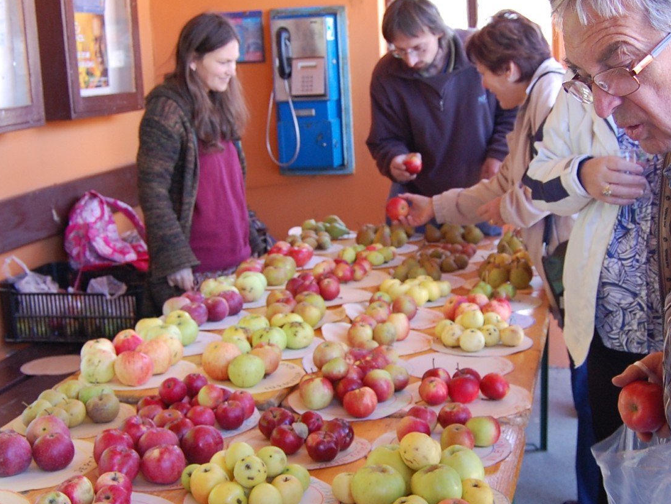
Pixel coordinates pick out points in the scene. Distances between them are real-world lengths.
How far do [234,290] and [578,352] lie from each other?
110 centimetres

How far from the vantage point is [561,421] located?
4700mm

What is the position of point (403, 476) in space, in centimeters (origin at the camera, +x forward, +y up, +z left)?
(176, -42, -13)

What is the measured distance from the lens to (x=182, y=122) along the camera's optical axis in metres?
3.81

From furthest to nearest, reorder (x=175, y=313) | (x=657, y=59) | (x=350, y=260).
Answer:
1. (x=350, y=260)
2. (x=175, y=313)
3. (x=657, y=59)

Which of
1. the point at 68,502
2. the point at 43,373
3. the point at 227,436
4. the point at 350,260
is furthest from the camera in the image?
the point at 43,373

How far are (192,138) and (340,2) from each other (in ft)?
8.93

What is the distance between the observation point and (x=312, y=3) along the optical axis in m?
6.26

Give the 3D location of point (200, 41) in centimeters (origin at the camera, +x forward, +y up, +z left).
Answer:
(375, 82, 53)

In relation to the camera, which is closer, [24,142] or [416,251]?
[416,251]

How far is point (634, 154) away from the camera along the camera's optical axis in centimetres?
250

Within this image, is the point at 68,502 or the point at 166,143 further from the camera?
the point at 166,143

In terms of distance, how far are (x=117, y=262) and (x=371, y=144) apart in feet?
5.14

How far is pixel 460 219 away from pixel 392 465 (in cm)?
216

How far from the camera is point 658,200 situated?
2041 millimetres

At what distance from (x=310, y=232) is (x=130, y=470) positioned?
2370mm

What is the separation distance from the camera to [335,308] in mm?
3025

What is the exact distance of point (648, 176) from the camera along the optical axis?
7.94ft

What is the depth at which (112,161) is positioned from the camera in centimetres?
604

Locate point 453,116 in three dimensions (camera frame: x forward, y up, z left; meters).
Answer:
(4.47, 0.64, -0.56)

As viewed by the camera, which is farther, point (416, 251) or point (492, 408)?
point (416, 251)

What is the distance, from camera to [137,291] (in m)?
4.94

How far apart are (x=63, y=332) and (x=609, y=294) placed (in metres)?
3.17
